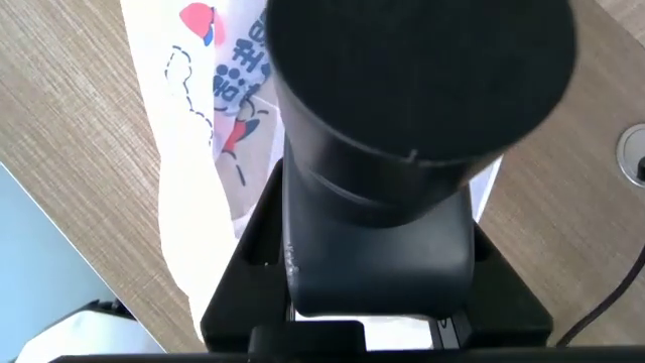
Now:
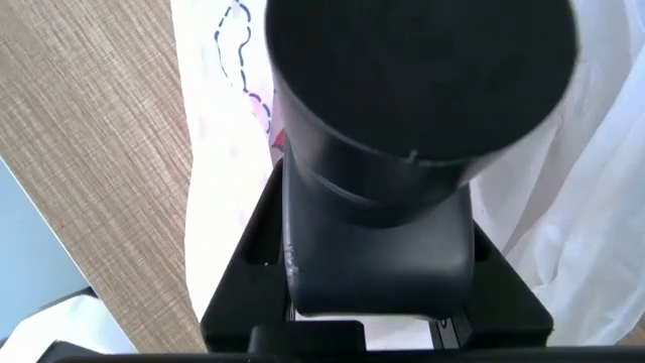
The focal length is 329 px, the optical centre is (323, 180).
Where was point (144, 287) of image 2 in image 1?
[134, 267]
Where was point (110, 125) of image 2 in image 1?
[98, 147]
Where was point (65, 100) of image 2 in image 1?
[61, 132]
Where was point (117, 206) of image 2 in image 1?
[108, 207]
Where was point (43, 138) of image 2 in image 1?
[47, 162]
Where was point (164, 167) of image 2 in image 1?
[142, 175]
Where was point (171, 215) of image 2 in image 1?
[151, 210]
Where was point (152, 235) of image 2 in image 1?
[137, 227]
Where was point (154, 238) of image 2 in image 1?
[139, 229]
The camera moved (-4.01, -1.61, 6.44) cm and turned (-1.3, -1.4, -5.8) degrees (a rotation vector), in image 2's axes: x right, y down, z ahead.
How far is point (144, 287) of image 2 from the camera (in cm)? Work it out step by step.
Same point in image 1: (134, 267)
Lens distortion: small
Without the rotation = (134, 267) rotated by (1.3, 1.4, 5.8) degrees = (138, 239)
Parallax in y = 239 − 287 = -48 px
Pixels from centre = 239 − 180 = 59 px
Depth = (focal length × move down − pixels from centre × move ahead) / parallax = (329 × (-1.61) − 59 × 6.44) / (-48) = (-529.69 − 379.96) / (-48) = -909.65 / (-48) = 19.0 cm
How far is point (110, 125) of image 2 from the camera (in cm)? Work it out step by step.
Same point in image 1: (98, 147)
Lens distortion: small
Without the rotation = (98, 147) rotated by (1.3, 1.4, 5.8) degrees = (114, 118)
Parallax in y = 118 − 125 = -7 px, too small to triangulate
Depth ≈ 19.5 cm
